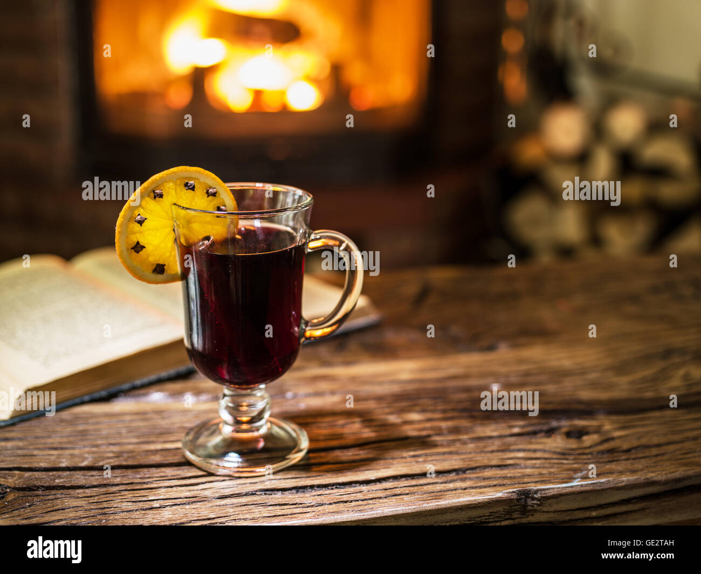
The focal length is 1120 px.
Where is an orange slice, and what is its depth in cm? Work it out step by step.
Location: (159, 222)
Endpoints: (123, 264), (218, 177)
Size in pixels = sqrt((218 - 123)**2 + (264 - 177)**2) = 129 px
True size ~ 6.4 cm
Distance from the camera = focal length * true size / size in pixels = 1120 * 6.4 / 129 = 55.6 cm
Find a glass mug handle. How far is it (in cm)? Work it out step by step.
Location: (349, 288)
Endpoints: (327, 336), (342, 233)
Size in pixels = sqrt((342 - 327)**2 + (336 - 233)**2) = 104 px
True size ~ 5.5 cm
Distance from the camera = focal length * true size / size in pixels = 1120 * 5.5 / 104 = 59.2 cm
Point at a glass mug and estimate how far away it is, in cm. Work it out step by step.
Location: (252, 317)
Endpoints: (240, 475), (263, 185)
Size in pixels = sqrt((263 - 240)**2 + (475 - 185)**2) = 291 px
True size ~ 14.8 cm
Distance from the camera = focal length * true size / size in pixels = 1120 * 14.8 / 291 = 57.0 cm
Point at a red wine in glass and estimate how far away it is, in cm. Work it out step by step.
Location: (243, 304)
Endpoints: (235, 384), (253, 226)
Size in pixels = sqrt((253 - 235)**2 + (384 - 226)**2) = 159 px
True size ~ 8.1 cm
Distance from the camera = focal length * true size / size in pixels = 1120 * 8.1 / 159 = 57.1 cm
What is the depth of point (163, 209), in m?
0.560
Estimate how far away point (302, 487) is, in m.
0.548
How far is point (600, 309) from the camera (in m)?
0.779
